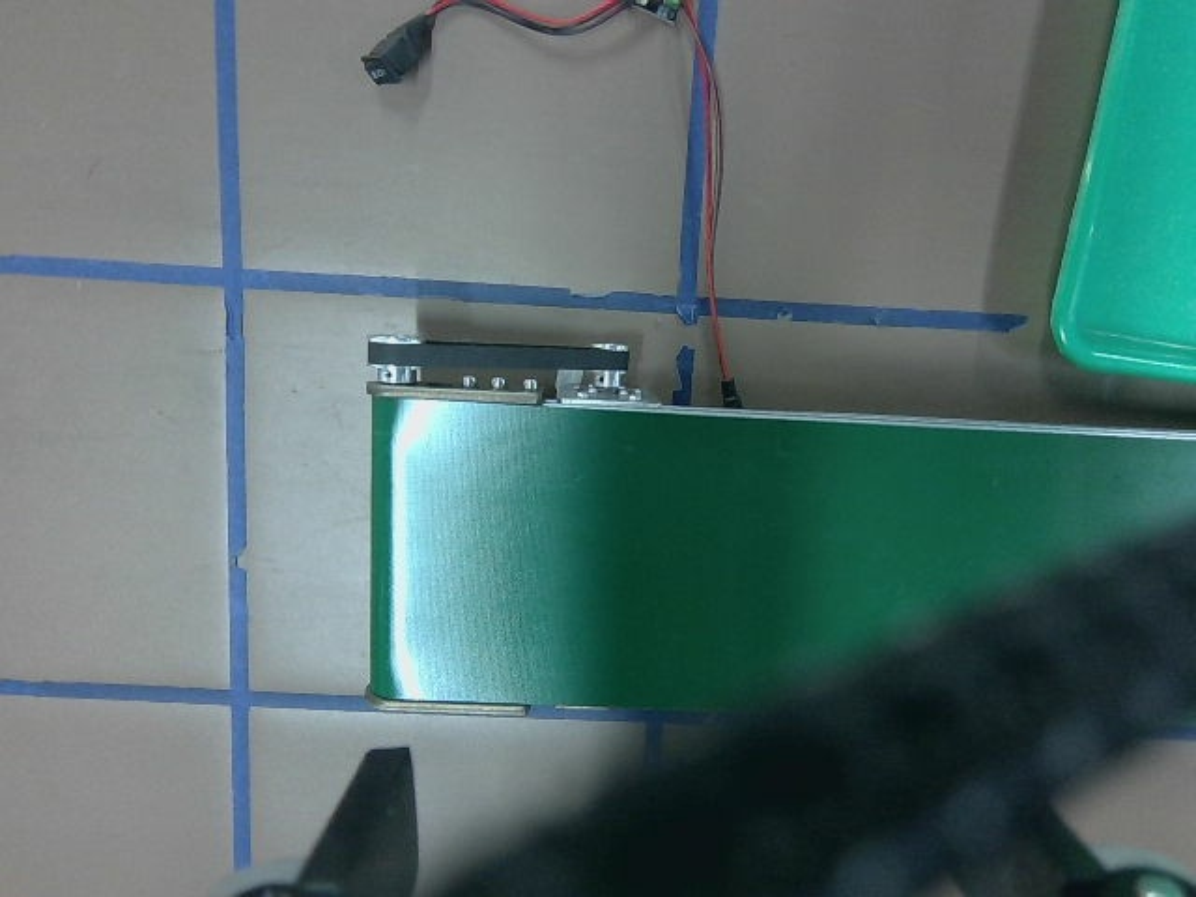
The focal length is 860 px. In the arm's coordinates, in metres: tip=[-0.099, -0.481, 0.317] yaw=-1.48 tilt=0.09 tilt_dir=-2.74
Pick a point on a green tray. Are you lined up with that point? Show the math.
Green tray: pixel (1124, 318)
Going straight down, the gripper lands at: (614, 471)
Offset right in the image ~ 0.283 m
Offset up in the image ~ 0.066 m
Image right, in the arm's axes = (cos(yaw), sin(yaw)) = (cos(-1.48), sin(-1.48)) = (0.091, -0.996)
Image up, in the arm's axes = (-sin(yaw), cos(yaw)) = (0.996, 0.091)
Move = offset right * image right + offset up * image up = 0.283 * (0.091, -0.996) + 0.066 * (0.996, 0.091) = (0.091, -0.276) m
Goal = tip + move = (-0.099, -0.481) + (0.091, -0.276) = (-0.008, -0.757) m
Distance to move = sqrt(0.091**2 + (-0.276)**2) = 0.291 m
Lined up (within 0.02 m)? 0.291 >= 0.02, so no
